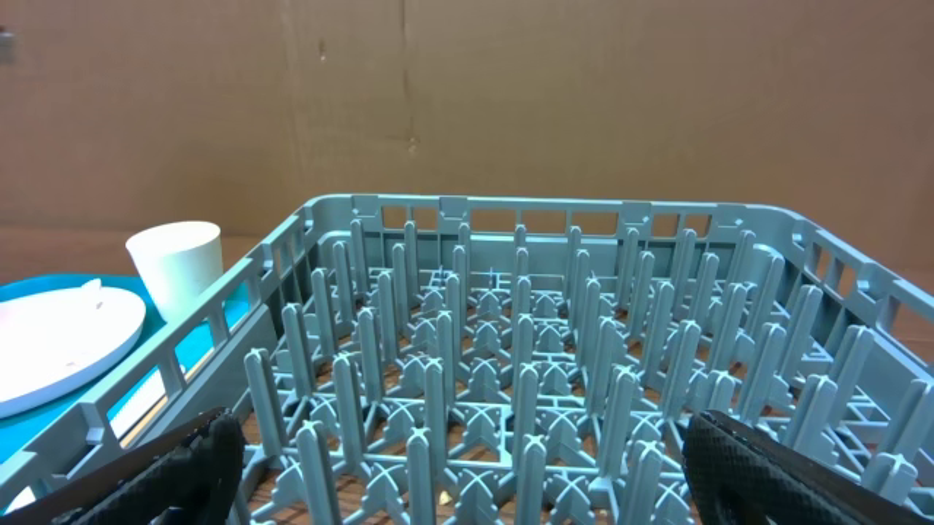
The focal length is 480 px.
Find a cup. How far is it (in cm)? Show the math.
Pixel: (172, 250)
Edge pixels: (144, 283), (220, 247)
Apparent size = √((220 - 144)² + (283 - 247)²) = 84 px
Real size ≈ 7.2 cm
Depth = focal length × real size / apparent size = 480 × 7.2 / 84 = 41.1 cm
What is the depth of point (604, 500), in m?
0.280
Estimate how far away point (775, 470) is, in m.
0.069
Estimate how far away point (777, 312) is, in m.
0.445
